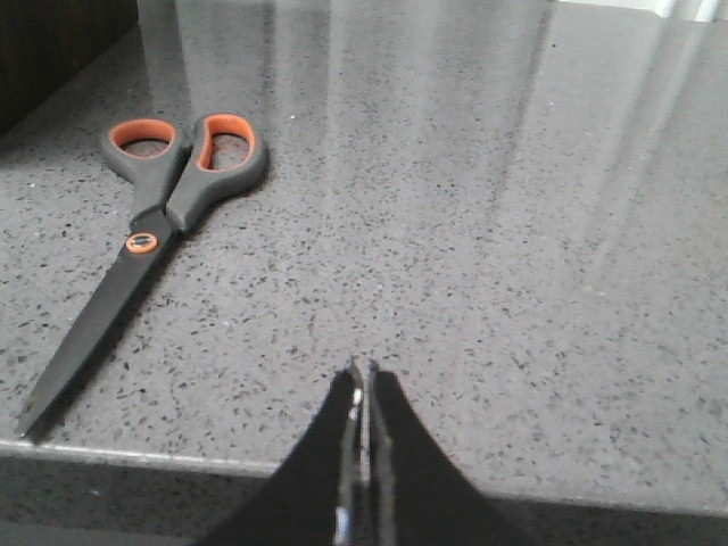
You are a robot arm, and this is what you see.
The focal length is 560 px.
In the tool frame, the scissors at x=148, y=222 is offset from the fingertips by 0.076 m to the left, 0.015 m up and 0.090 m forward.
